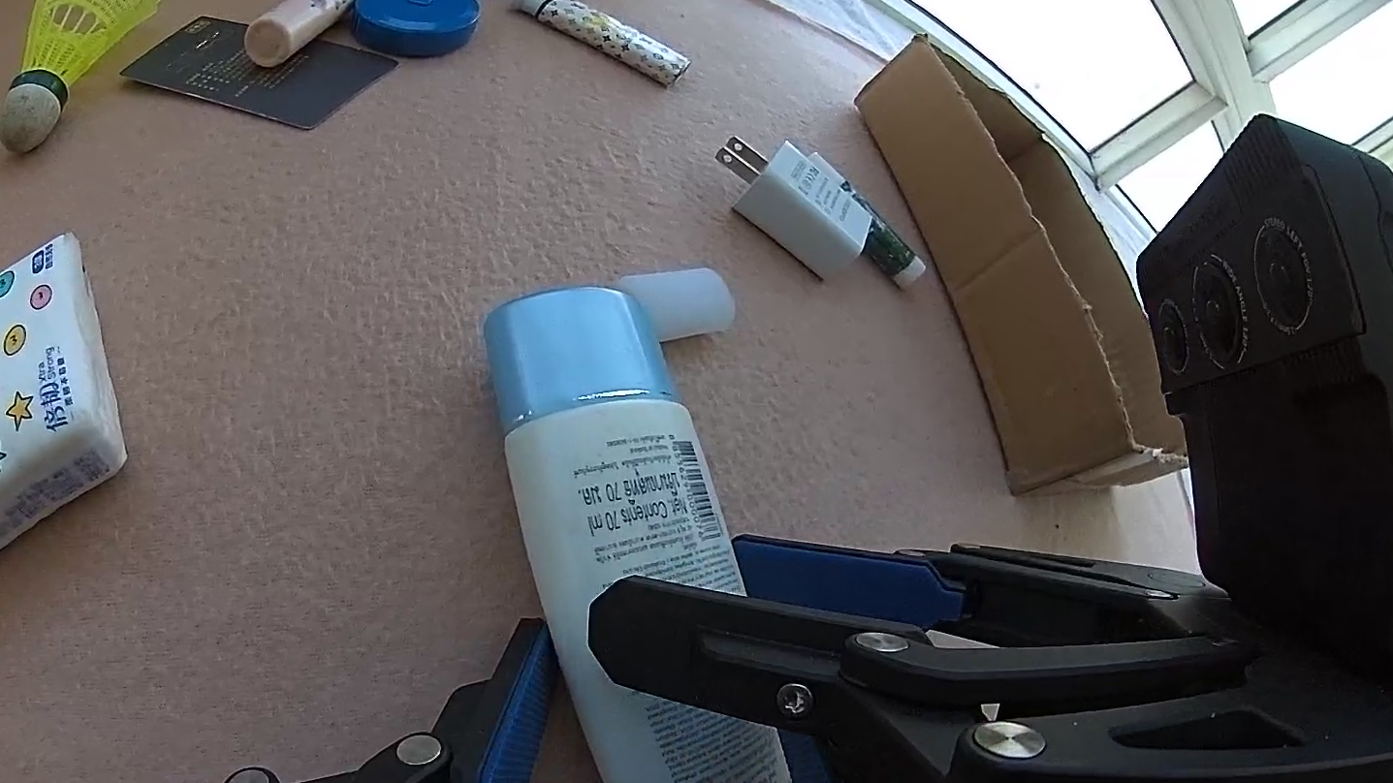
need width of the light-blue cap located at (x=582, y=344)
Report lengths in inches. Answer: 1.4 inches
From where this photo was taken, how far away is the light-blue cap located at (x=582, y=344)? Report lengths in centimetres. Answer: 12.0 centimetres
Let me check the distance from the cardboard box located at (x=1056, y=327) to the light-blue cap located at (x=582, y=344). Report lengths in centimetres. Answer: 20.5 centimetres
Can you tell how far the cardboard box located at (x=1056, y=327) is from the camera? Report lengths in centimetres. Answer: 20.7 centimetres
